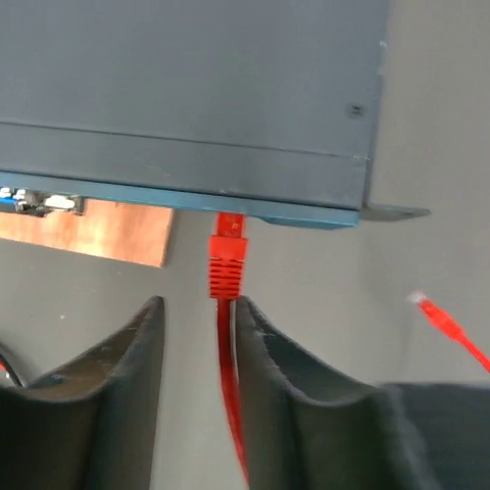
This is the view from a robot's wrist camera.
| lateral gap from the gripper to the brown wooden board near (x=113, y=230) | 98 mm left |
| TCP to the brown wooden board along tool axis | 209 mm |
